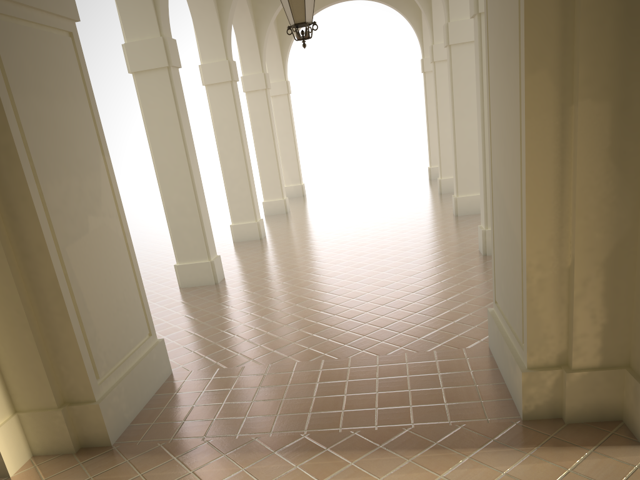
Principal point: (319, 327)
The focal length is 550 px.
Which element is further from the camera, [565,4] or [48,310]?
[48,310]

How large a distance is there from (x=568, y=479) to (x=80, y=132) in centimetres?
486

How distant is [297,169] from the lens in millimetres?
20148

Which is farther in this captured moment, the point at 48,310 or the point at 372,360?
the point at 372,360

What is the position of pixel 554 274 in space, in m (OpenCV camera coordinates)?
(1.69, -0.38, 3.94)

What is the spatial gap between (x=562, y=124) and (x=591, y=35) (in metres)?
0.52

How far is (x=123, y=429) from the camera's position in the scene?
5.07 meters

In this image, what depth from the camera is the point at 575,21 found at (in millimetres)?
3353

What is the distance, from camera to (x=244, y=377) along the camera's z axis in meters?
5.84

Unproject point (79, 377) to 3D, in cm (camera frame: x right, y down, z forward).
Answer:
(-206, 43, 469)

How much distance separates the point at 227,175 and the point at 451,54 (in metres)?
5.58

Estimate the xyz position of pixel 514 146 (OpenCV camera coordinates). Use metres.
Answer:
(1.41, -1.31, 3.98)

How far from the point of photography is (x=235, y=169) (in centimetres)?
1282

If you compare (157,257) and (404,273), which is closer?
(404,273)

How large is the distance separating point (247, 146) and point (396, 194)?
6095 mm

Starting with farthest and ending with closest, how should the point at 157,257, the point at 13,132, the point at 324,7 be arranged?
the point at 324,7, the point at 157,257, the point at 13,132

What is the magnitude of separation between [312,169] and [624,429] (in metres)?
30.1

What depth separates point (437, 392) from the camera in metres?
4.95

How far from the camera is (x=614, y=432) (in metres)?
4.01

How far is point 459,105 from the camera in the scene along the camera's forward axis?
1182 cm

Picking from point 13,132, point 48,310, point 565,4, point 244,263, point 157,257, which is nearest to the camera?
point 565,4

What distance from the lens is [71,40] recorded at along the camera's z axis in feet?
16.0

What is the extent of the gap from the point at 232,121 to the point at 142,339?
8281 millimetres
